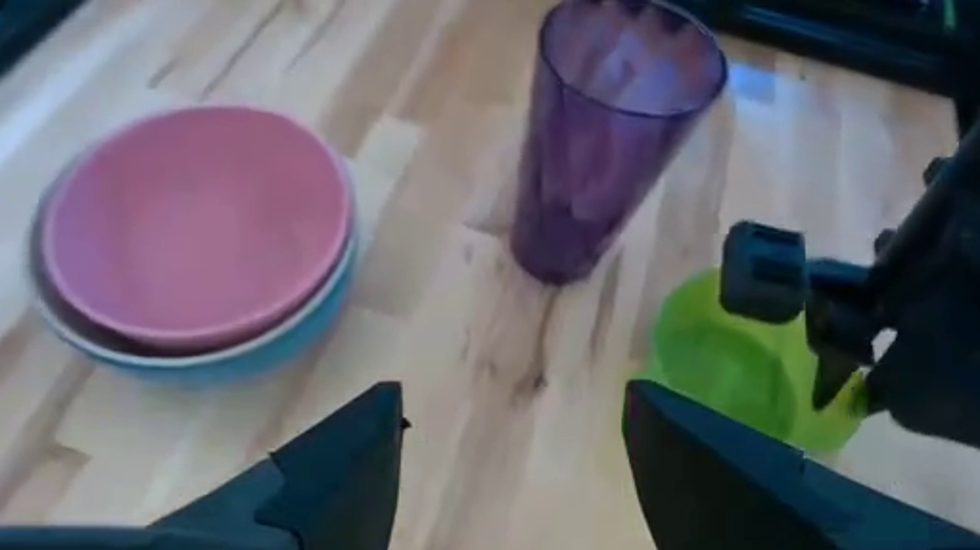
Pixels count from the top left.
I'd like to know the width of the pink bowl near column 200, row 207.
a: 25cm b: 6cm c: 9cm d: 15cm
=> d
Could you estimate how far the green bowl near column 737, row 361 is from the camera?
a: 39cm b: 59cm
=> a
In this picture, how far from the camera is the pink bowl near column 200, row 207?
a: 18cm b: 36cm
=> b
